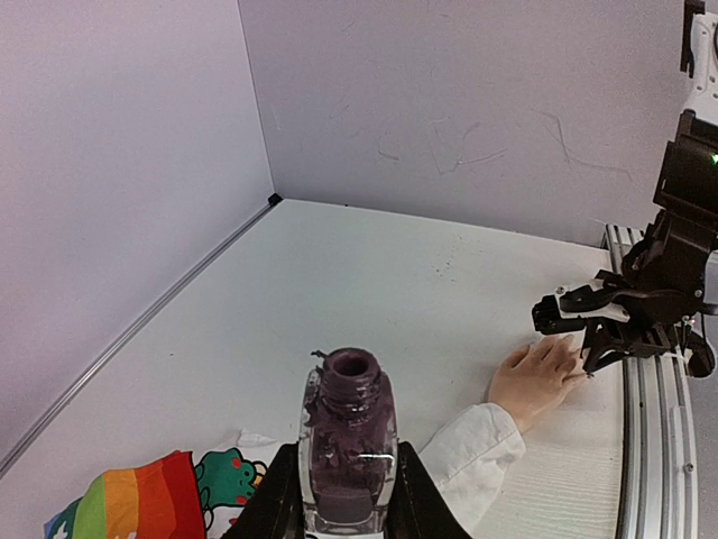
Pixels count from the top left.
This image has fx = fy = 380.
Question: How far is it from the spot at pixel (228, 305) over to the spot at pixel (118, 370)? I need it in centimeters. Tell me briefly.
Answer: Between the spot at pixel (228, 305) and the spot at pixel (118, 370), the distance is 20.8 cm.

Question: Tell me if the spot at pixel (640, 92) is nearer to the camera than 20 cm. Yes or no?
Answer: No.

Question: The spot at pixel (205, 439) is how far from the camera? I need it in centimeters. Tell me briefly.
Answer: The depth of the spot at pixel (205, 439) is 39.8 cm.

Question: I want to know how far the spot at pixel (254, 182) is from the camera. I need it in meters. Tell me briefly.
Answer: In this image, the depth of the spot at pixel (254, 182) is roughly 0.857 m.

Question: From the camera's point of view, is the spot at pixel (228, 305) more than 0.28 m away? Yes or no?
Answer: Yes.

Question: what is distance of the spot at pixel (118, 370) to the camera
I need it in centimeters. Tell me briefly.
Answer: Along the camera's viewing axis, the spot at pixel (118, 370) is 49.7 cm out.

